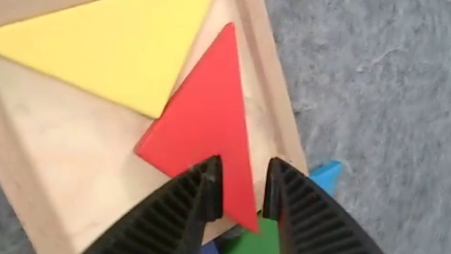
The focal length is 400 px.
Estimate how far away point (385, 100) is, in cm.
26.5
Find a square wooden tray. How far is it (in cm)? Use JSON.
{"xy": [265, 52], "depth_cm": 19.4}
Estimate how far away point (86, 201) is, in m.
0.161
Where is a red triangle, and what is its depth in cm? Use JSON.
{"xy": [198, 133], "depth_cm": 18.0}
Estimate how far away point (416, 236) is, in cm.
29.9
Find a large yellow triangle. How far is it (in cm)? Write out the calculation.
Position in the image: (115, 38)
Endpoints: (95, 1), (123, 105)
Size in pixels = √((123 - 95)² + (105 - 1)²) = 108 px
Actual size ≈ 4.0 cm
Depth = focal length · actual size / size in pixels = 400 · 4.0 / 108 = 14.8 cm
